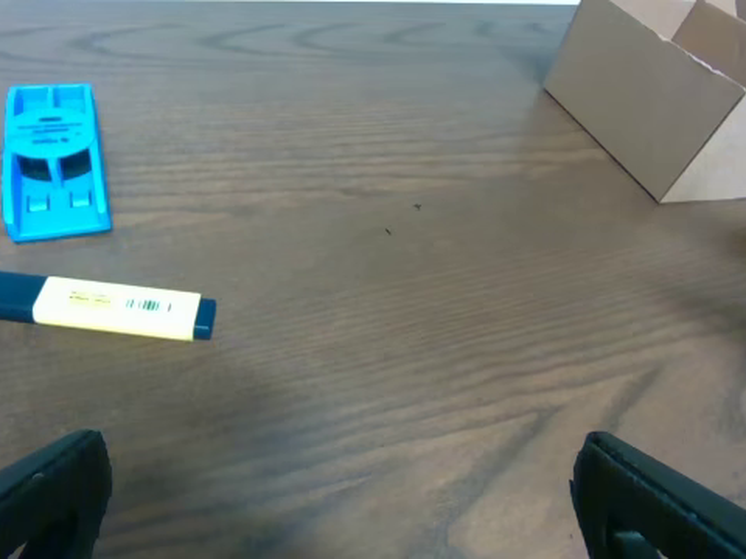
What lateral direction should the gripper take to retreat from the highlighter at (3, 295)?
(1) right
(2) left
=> 1
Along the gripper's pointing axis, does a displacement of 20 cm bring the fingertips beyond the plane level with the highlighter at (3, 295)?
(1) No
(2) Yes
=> 2
